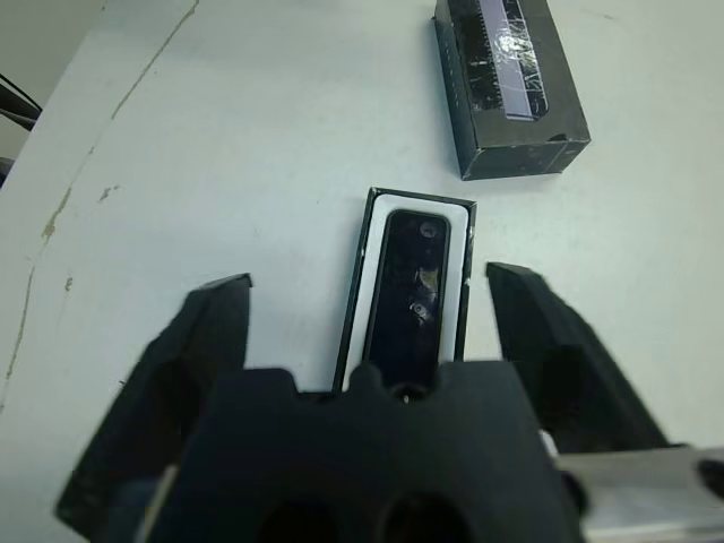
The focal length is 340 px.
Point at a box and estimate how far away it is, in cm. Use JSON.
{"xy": [405, 319], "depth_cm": 13.8}
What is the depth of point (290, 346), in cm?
15.4
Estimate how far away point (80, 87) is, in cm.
18.6
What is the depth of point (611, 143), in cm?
18.2
